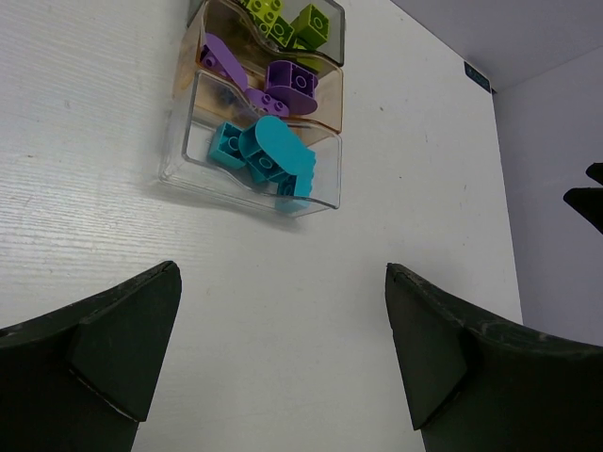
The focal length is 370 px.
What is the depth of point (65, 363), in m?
0.08
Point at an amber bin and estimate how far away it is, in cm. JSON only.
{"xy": [188, 68], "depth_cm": 31.6}
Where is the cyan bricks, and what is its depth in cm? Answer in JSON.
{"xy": [268, 149], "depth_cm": 33.1}
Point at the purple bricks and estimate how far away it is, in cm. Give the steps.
Position in the image: (281, 79)
Endpoints: (265, 87), (315, 87)
Span in the image = 315 - 265 = 50 px
Real span ≈ 5.4 cm
Distance = focal length × real span / span in the image = 370 × 5.4 / 50 = 40.0 cm
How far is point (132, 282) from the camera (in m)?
0.12
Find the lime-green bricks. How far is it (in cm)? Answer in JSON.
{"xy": [299, 19], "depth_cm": 42.3}
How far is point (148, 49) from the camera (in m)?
0.34
